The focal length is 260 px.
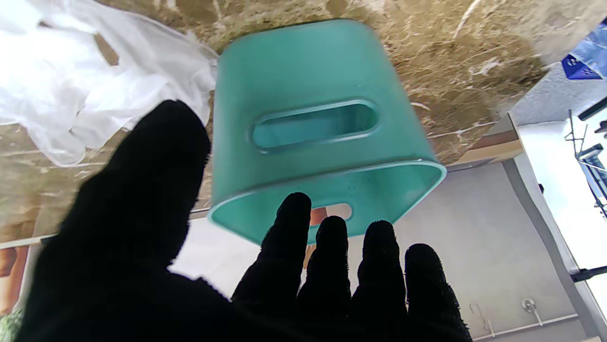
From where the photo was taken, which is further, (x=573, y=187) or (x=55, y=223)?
(x=573, y=187)

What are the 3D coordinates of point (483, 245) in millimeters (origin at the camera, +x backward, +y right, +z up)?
(-612, 420, -166)

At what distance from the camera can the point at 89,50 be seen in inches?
7.55

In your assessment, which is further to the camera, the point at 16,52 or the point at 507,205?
the point at 507,205

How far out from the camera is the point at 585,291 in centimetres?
57.3

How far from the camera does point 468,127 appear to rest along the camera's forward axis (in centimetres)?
46.7

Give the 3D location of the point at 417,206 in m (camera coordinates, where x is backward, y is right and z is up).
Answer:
(-0.650, 0.276, -0.079)

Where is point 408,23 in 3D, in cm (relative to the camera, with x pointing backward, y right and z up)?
(-24.5, 9.6, 14.4)

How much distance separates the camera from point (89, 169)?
37.3 cm

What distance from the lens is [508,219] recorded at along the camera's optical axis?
63.1 cm

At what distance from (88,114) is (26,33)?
90mm

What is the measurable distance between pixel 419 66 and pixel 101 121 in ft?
1.170

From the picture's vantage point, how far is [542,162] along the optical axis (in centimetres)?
226.2

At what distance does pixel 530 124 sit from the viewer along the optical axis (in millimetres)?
2407

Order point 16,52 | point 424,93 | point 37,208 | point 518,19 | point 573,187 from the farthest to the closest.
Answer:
point 573,187 → point 37,208 → point 424,93 → point 518,19 → point 16,52

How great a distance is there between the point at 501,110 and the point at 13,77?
609mm

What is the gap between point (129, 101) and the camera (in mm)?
235

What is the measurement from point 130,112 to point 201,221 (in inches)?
18.73

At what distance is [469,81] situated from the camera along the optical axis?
0.344 metres

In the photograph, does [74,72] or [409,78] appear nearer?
[74,72]

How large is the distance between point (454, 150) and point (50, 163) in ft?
2.286

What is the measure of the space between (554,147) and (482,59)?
284.4 centimetres

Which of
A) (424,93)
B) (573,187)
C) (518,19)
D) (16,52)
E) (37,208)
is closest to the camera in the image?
(16,52)
